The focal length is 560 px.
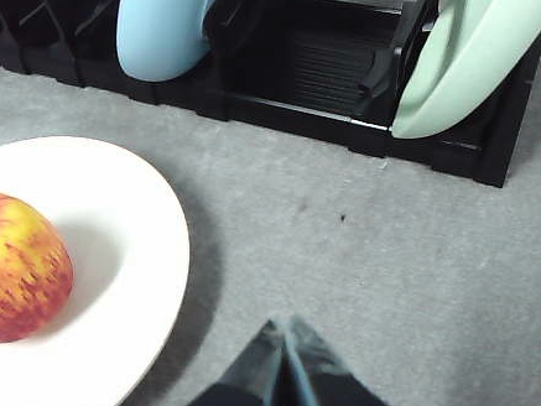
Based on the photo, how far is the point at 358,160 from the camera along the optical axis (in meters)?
0.342

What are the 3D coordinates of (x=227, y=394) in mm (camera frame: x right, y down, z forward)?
(-7, 32, 91)

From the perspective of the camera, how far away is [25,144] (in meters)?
0.355

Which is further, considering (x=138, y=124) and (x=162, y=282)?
(x=138, y=124)

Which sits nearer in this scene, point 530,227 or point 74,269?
point 530,227

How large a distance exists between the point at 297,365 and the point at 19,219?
21.2 cm

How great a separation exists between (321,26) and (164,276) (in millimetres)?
223

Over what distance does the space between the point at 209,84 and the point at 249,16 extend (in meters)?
0.070

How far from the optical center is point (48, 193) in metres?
0.353

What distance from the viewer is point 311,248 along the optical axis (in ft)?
1.021

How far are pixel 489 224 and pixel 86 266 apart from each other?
22.9 cm

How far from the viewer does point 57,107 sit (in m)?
0.412

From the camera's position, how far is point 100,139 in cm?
38.7

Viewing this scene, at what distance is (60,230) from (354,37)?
0.238 meters

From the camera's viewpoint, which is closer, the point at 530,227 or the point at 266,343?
the point at 266,343

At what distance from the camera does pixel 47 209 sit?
352 millimetres

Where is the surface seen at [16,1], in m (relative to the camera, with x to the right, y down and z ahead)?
(-0.181, -0.144, 0.412)

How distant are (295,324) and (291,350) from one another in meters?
0.014

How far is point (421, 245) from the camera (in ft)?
0.987

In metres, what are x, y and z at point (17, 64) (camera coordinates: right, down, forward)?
(-0.190, -0.104, 0.432)

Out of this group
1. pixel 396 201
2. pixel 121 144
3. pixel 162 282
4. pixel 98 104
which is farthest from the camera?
pixel 98 104

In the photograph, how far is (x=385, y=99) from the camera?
0.322m

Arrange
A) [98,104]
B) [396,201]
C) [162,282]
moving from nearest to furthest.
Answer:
1. [162,282]
2. [396,201]
3. [98,104]
